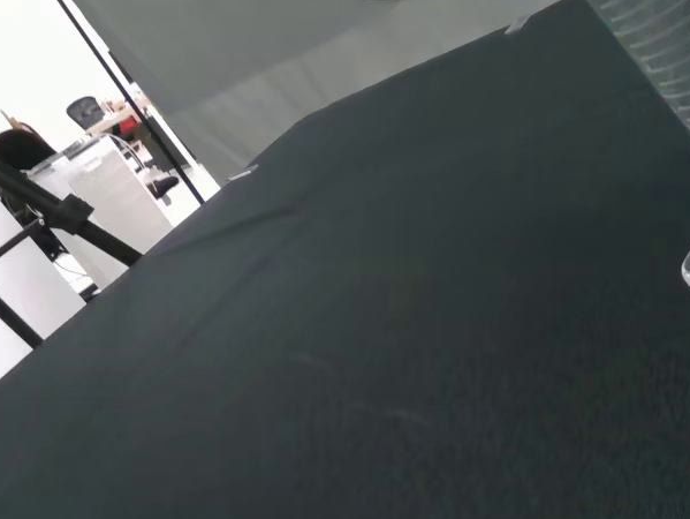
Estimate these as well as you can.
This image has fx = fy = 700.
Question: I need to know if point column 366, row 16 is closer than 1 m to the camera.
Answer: No.

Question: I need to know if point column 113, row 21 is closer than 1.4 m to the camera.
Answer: No.

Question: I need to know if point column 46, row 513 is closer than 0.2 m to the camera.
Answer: No.

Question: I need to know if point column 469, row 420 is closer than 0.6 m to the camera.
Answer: Yes.

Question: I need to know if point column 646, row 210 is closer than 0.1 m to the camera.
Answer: No.

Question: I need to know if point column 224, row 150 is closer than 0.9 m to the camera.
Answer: No.

